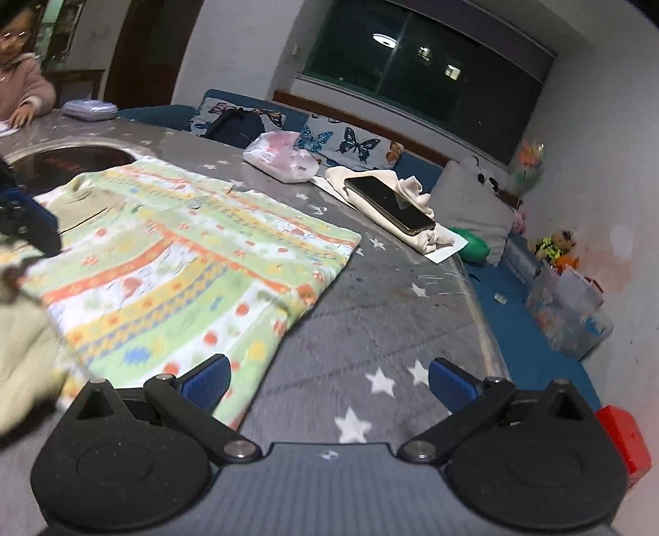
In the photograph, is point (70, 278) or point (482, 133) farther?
point (482, 133)

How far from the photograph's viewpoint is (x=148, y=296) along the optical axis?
0.17 metres

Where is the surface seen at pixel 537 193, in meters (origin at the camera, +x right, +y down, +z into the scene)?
(1.525, -0.667, 1.791)

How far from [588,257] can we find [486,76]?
187.0 cm

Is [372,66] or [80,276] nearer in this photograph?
[80,276]

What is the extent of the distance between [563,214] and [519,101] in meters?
1.35

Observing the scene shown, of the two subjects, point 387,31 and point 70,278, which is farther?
point 387,31

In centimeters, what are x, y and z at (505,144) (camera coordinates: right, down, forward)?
(159.3, -128.0, 222.9)

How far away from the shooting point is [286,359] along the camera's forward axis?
0.603 ft

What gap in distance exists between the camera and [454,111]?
86.38 inches

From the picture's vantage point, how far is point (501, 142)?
7.306 ft

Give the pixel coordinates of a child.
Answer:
[19, 87]

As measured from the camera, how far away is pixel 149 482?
4.0 centimetres

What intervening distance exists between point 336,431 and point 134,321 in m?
0.13

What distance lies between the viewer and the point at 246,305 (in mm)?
188

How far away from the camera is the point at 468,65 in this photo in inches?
77.11

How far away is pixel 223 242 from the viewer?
0.26m

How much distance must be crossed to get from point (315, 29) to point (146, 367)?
278.7cm
